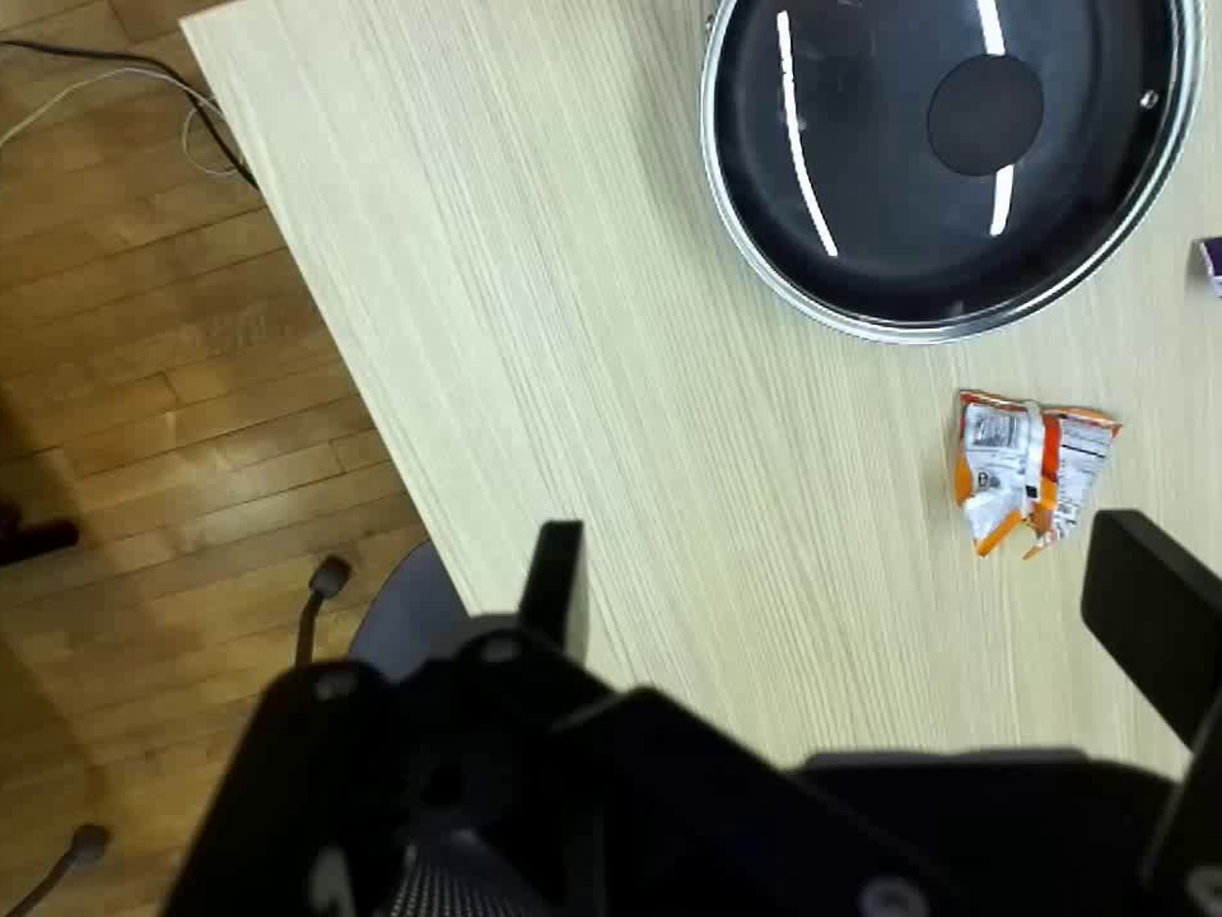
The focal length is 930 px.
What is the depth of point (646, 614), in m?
0.73
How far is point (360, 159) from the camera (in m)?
0.57
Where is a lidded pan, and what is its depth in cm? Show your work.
Position in the image: (882, 177)
Opposite edges: (707, 171), (1169, 171)
Size in pixels = 1169 - 707 = 462 px
Actual size ~ 27.4 cm
Depth = focal length * actual size / size in pixels = 930 * 27.4 / 462 = 55.2 cm
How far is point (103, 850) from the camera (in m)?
1.75
